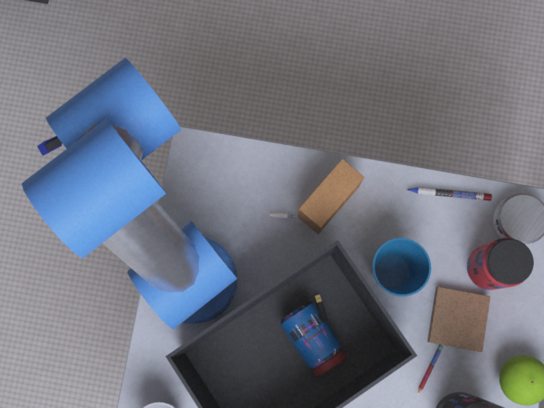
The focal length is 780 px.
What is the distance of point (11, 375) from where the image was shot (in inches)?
80.46

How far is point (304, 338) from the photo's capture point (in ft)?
3.986

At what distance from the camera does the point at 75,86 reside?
2.161m

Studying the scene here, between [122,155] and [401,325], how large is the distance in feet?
2.083

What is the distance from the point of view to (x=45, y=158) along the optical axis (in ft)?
6.991

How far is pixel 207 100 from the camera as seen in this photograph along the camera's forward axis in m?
2.148

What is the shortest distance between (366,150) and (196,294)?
1.116 meters

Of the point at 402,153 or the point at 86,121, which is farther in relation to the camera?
the point at 402,153

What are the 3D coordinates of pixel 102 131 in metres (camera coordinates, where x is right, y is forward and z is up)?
(-0.186, 0.849, 0.079)

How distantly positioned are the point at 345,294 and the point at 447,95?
3.380 ft

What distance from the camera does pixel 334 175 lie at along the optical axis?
122.1 cm

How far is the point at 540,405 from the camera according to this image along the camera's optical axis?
62.96 inches

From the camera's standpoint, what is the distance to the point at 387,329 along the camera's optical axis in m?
1.191

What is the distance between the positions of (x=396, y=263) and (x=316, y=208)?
182 millimetres

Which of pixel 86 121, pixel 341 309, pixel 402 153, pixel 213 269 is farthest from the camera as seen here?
pixel 402 153

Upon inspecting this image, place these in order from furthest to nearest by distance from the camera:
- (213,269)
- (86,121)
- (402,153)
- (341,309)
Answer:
(402,153) > (341,309) > (213,269) > (86,121)

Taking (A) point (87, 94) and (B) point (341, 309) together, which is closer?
(A) point (87, 94)

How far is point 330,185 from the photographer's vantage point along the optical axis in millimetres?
1219

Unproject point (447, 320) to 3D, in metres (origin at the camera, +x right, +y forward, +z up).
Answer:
(0.286, 1.260, -0.189)

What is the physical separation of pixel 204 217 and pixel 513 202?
1.680 ft

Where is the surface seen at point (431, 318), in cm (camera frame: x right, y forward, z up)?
(26.2, 127.4, -18.8)

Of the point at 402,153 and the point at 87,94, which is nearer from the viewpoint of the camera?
the point at 87,94

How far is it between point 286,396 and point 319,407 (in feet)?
0.249
